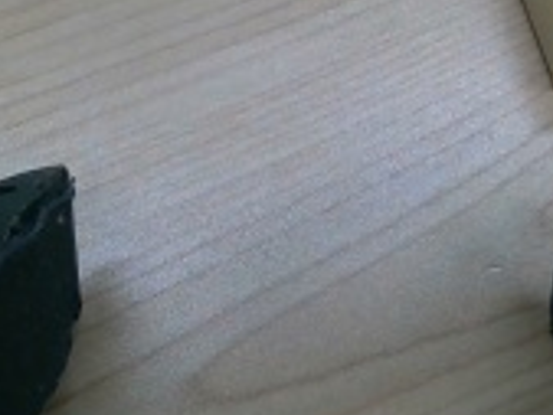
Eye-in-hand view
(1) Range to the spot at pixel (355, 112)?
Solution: About 4.9 inches.
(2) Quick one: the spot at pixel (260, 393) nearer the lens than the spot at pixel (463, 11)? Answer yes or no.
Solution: Yes.
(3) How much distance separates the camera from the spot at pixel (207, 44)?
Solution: About 5.1 inches.
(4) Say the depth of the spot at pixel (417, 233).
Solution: About 4.5 inches.
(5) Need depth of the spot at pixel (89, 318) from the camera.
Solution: About 4.2 inches.
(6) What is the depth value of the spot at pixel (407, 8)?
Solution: About 5.3 inches.
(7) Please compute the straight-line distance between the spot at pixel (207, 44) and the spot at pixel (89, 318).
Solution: About 2.1 inches.
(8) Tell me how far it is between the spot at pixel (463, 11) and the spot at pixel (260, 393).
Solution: About 3.2 inches.
